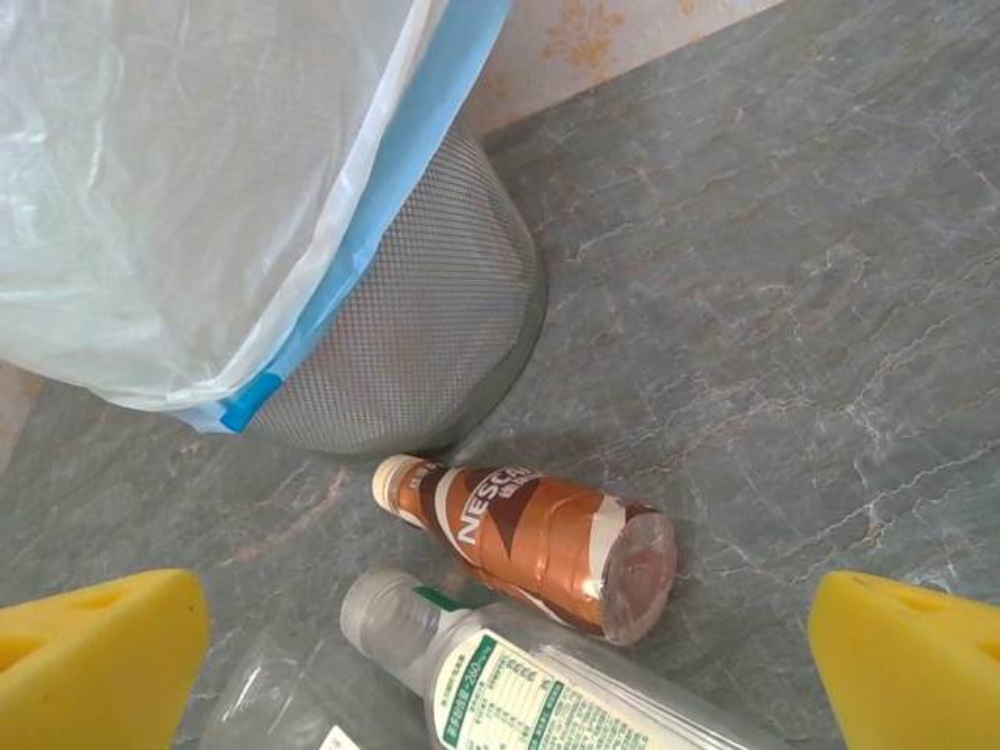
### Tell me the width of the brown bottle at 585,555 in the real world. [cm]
5.0cm

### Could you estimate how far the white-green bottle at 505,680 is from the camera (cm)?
21.9cm

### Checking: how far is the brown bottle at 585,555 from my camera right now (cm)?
22.4cm

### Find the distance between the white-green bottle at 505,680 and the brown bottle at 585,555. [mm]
53mm

